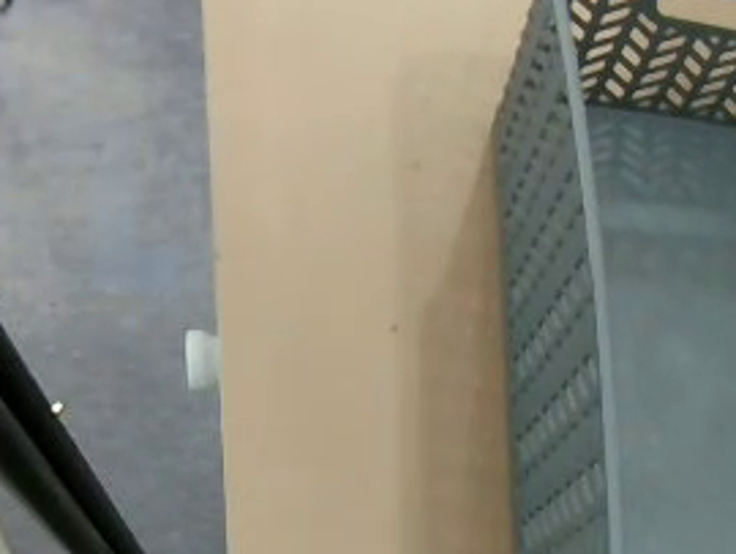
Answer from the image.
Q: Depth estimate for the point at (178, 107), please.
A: About 1501 millimetres.
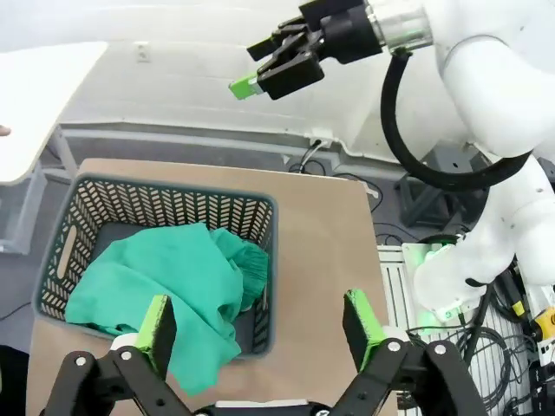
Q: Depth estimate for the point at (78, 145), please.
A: About 1672 millimetres.
